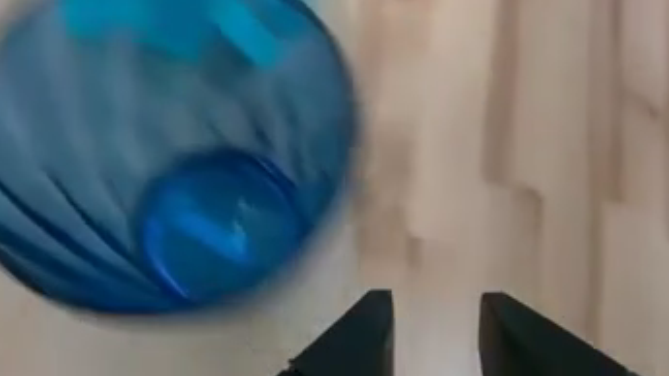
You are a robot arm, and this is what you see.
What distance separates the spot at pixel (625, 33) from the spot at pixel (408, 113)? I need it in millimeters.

183 mm

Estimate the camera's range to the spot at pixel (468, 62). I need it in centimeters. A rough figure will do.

46 cm

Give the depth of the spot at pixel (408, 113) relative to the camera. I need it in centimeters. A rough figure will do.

44 cm

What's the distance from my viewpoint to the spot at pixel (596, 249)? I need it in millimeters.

414 mm

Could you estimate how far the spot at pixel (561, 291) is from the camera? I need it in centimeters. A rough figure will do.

40 cm

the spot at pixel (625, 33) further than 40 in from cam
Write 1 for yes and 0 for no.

0

